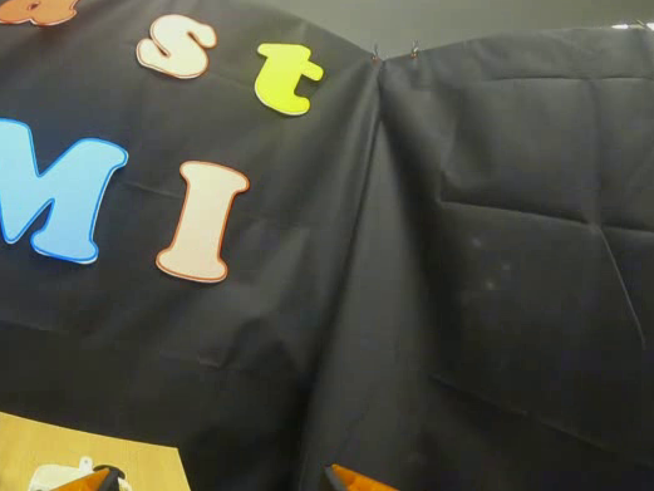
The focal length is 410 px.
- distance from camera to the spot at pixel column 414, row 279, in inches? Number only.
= 30.4
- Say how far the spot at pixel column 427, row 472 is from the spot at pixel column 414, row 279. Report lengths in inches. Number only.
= 15.9
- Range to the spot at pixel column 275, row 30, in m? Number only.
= 1.009
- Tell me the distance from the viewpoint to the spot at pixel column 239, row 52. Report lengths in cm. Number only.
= 94.6
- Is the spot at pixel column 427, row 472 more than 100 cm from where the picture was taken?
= No.
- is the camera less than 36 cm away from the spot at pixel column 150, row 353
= No.
